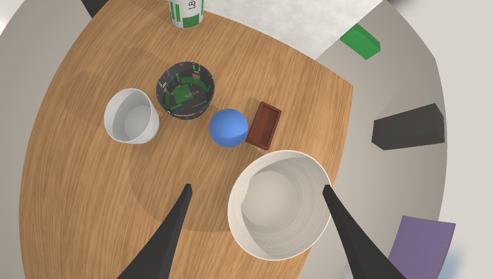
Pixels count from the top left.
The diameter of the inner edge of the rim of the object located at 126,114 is 7.1 cm.
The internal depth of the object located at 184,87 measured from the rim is 5.3 cm.
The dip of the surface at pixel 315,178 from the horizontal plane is 71 degrees.
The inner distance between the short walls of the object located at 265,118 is 6.4 cm.
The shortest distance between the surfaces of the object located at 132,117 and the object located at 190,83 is 0.9 cm.
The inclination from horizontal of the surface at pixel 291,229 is 63 degrees.
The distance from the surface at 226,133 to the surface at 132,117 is 16.2 cm.
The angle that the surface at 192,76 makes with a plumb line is 11 degrees.
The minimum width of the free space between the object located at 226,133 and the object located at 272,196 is 3.5 cm.
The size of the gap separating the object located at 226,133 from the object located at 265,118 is 1.0 cm.
